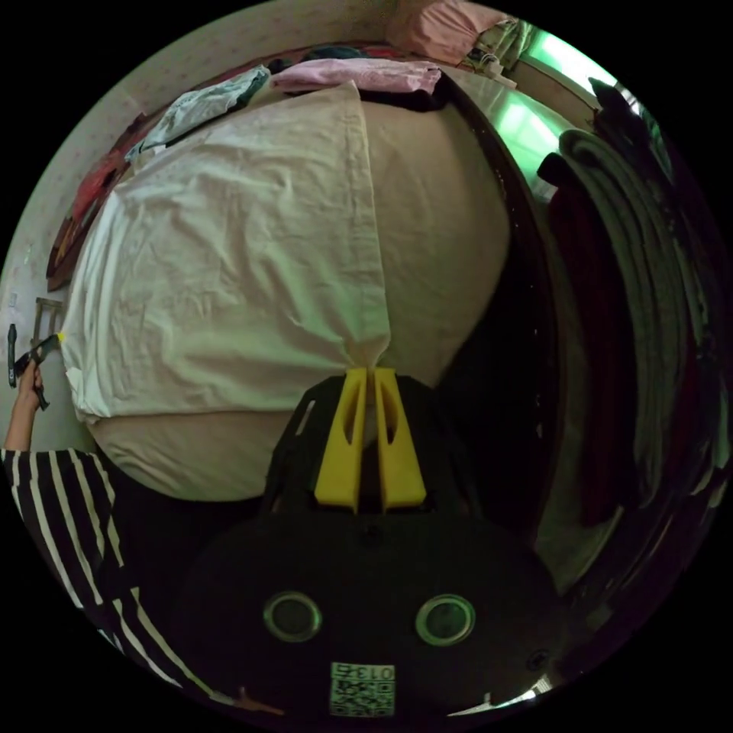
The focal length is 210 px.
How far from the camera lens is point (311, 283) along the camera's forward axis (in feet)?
0.593

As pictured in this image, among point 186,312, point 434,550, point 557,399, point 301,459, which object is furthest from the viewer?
point 186,312

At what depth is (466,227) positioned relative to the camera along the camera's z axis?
7.38 inches

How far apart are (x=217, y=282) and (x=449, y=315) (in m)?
0.239

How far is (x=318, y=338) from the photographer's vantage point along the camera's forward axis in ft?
0.592

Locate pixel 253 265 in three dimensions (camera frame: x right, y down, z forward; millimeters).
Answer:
(-115, -109, 180)

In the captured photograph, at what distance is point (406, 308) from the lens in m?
0.186

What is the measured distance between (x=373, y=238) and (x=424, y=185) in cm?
10.5

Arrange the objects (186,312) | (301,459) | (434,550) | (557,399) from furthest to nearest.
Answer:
(186,312), (557,399), (301,459), (434,550)

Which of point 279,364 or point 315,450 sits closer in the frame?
point 315,450

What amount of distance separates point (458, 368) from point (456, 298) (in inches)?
2.63

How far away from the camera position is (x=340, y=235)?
7.17 inches

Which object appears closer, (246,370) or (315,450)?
(315,450)

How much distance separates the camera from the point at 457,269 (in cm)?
18.8

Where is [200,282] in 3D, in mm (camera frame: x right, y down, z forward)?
(-186, -102, 181)

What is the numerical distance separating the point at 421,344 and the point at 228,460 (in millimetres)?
227

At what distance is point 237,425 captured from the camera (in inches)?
7.30

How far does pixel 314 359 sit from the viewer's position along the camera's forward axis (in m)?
0.183

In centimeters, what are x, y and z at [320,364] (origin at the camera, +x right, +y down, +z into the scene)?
(-4.2, -0.9, 18.3)

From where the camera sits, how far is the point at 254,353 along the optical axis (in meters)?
0.179

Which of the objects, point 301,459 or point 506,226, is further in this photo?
point 506,226

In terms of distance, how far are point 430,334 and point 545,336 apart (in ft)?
0.371

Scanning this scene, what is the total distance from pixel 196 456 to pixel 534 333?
383mm
